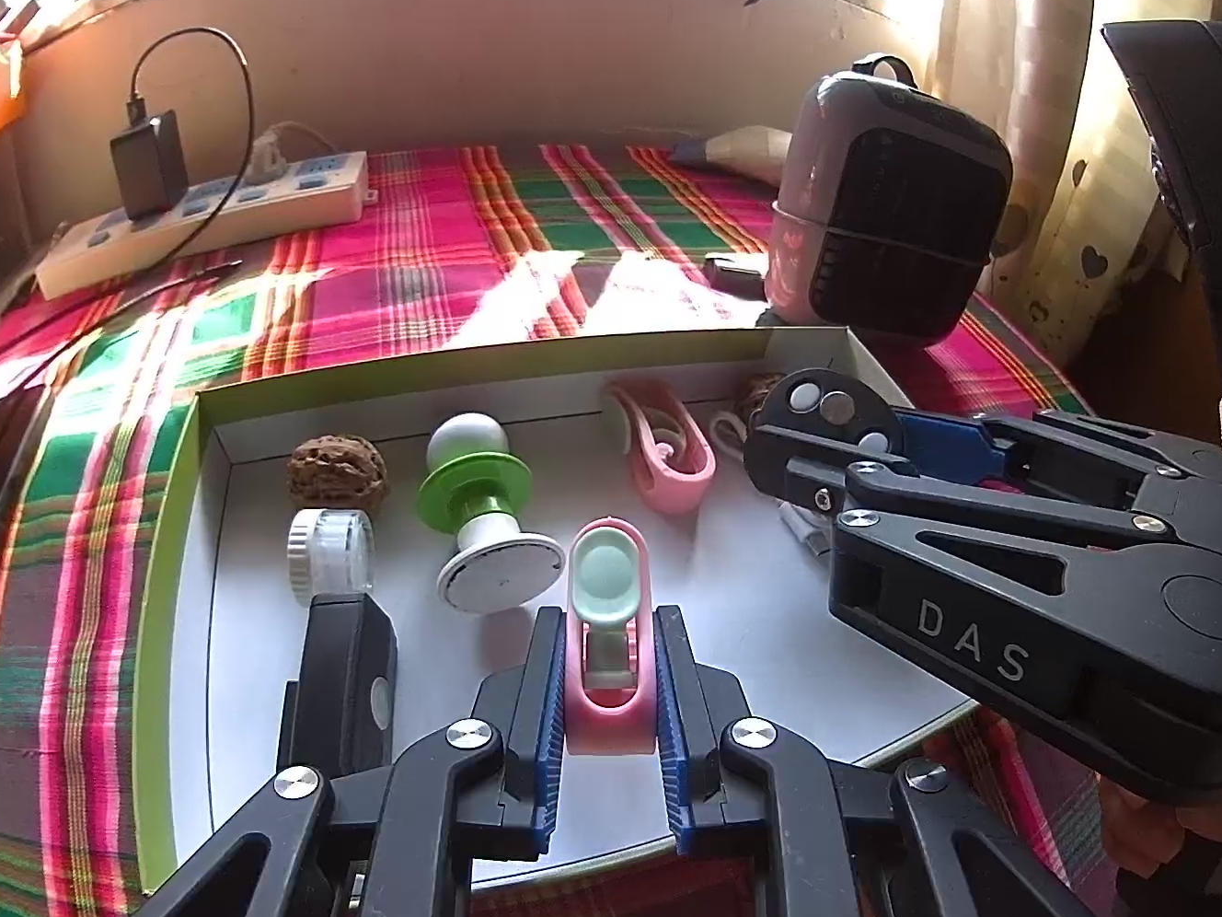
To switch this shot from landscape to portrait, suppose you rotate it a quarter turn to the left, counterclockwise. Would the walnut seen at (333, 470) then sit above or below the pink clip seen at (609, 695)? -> below
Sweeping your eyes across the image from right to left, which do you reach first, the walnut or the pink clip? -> the pink clip
